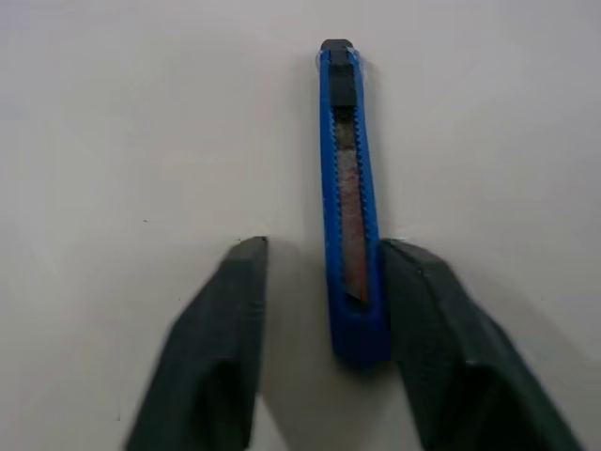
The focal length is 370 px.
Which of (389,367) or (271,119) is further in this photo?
(271,119)

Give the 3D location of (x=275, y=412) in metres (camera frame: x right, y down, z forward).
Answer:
(-0.006, 0.042, 0.083)

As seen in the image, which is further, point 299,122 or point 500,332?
point 299,122

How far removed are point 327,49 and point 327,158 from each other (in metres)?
0.05

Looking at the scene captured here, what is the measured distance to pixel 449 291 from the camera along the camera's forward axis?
0.07 meters

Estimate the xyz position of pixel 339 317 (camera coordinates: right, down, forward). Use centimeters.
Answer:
(1.0, 2.4, 9.7)

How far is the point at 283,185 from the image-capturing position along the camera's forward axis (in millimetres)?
107

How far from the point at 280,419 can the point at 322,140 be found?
0.253 ft

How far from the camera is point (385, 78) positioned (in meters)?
0.13

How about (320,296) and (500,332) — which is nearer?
(500,332)

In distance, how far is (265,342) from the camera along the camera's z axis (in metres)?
0.09

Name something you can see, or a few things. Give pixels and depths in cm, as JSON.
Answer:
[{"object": "cutter", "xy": [346, 169], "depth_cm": 10.8}]

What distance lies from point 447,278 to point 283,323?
0.133 feet

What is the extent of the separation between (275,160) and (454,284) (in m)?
0.06

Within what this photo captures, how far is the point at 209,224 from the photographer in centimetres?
10.2

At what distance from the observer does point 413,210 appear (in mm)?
99

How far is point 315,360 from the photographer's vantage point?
8.8 cm

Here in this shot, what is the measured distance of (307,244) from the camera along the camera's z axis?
10.0 cm
